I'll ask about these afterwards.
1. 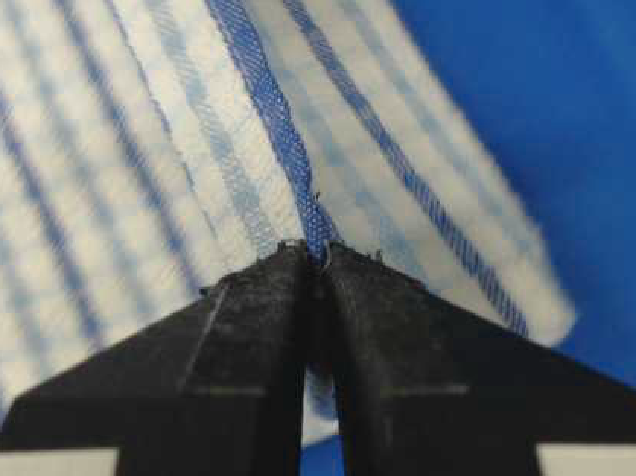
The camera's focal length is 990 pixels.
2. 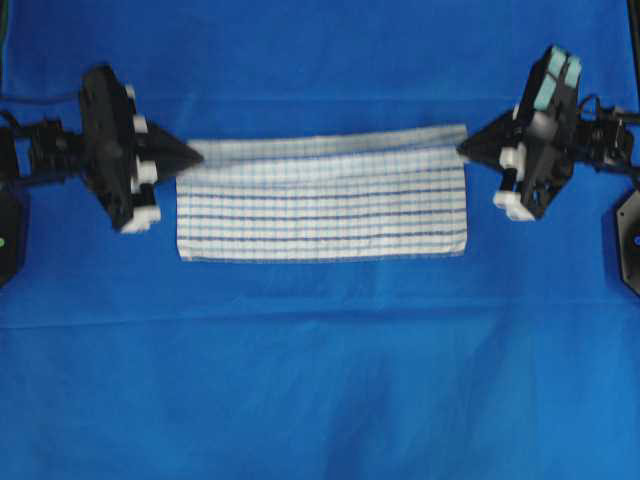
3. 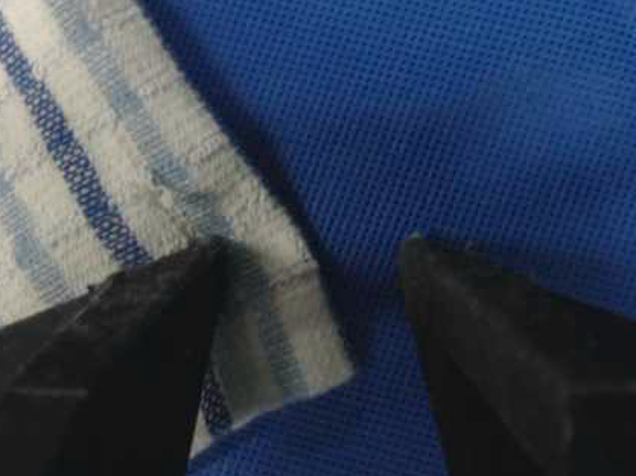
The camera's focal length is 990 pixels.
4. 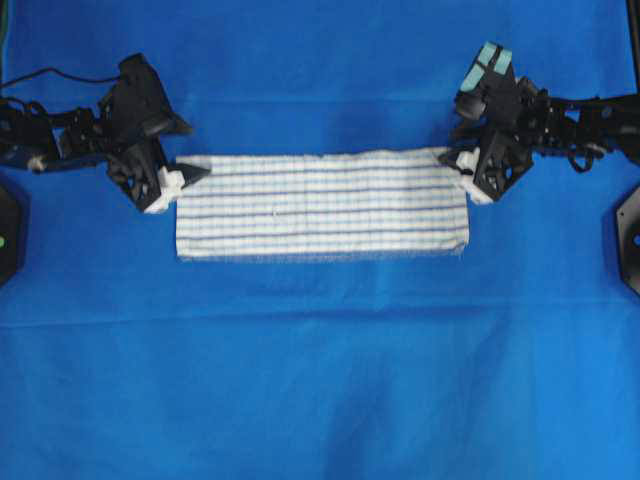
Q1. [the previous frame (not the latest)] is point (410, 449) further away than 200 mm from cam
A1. No

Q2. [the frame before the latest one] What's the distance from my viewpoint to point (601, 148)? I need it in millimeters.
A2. It's 166 mm away.

